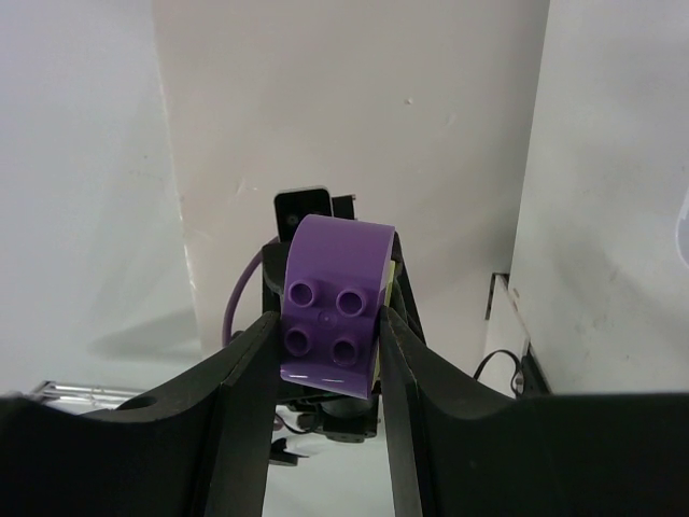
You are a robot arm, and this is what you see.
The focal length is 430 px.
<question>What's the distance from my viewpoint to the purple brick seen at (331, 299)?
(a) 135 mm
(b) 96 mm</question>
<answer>(a)</answer>
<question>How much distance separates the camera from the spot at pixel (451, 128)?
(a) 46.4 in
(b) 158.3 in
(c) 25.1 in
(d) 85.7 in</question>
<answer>(c)</answer>
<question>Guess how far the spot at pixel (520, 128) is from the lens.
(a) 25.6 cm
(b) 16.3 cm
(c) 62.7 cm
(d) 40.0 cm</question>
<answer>(c)</answer>
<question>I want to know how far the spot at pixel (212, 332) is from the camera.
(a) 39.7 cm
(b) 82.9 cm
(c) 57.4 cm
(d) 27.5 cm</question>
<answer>(b)</answer>
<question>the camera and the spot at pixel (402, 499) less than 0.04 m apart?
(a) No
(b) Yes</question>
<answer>(a)</answer>
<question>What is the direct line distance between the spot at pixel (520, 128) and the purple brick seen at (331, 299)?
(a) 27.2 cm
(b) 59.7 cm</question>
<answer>(b)</answer>
